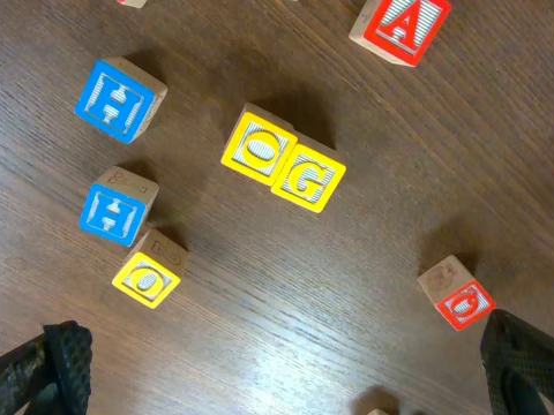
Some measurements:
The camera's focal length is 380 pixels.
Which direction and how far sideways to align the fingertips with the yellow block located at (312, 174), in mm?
20 right
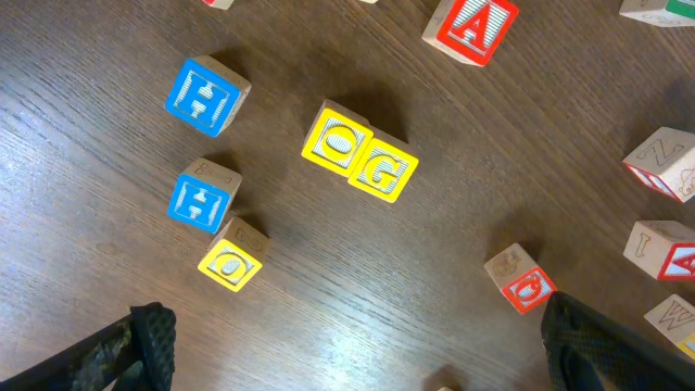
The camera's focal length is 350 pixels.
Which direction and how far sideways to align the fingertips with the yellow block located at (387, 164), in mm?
23 right
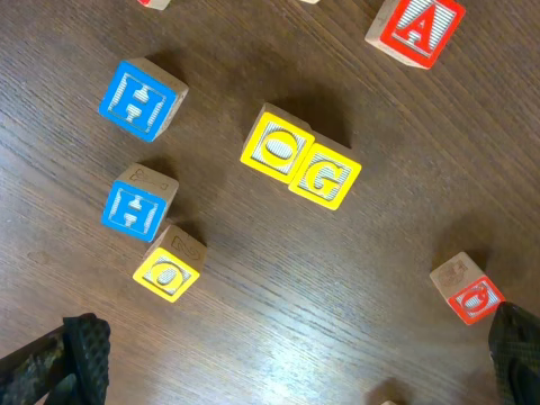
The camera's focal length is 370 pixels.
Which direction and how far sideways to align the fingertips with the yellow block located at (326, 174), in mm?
22 right
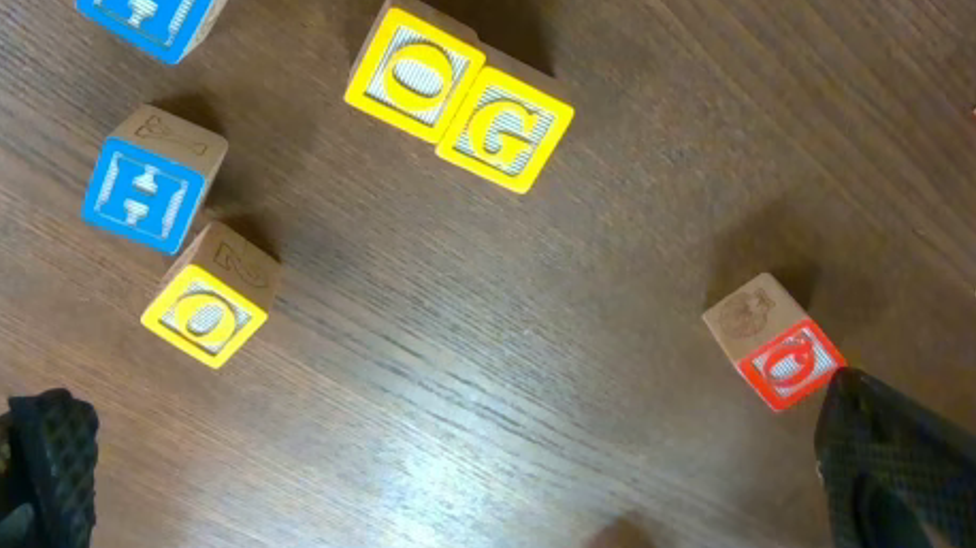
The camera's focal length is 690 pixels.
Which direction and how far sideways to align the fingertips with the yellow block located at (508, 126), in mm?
22 right
